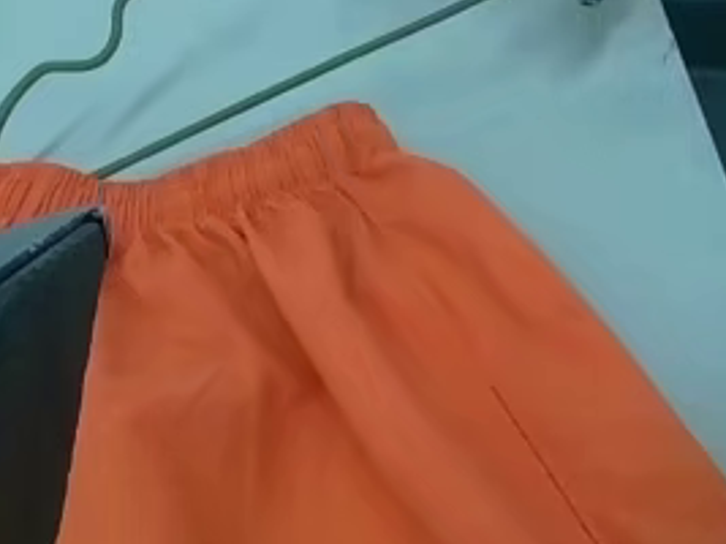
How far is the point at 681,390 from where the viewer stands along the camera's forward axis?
0.330 m

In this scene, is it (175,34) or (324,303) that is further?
(175,34)

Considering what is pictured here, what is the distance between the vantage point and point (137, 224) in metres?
0.365

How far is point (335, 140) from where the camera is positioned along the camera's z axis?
0.360 m

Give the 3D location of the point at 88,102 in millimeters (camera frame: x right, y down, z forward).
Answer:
(-119, -74, 463)

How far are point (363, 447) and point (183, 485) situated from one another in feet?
0.159

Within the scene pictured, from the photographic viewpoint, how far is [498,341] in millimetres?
301

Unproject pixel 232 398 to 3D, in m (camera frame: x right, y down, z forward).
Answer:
(-0.037, 0.035, 0.308)

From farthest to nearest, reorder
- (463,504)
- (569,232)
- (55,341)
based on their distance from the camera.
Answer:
(569,232) → (463,504) → (55,341)

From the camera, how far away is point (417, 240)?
33.2 cm

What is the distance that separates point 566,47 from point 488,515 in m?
0.230

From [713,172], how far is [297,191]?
0.474ft

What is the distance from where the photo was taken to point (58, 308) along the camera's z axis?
0.090 metres

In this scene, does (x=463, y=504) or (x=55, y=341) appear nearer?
(x=55, y=341)

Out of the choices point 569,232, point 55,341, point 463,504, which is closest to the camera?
point 55,341

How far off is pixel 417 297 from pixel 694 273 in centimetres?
9.9

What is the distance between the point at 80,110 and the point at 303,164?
144 mm

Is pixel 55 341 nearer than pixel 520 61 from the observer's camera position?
Yes

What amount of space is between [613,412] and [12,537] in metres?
0.220

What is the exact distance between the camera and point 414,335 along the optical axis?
0.308 m

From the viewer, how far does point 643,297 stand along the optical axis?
354 mm

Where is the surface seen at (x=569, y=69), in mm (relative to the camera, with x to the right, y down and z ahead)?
(81, -81, 422)

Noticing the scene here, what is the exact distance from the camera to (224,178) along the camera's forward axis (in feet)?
1.215
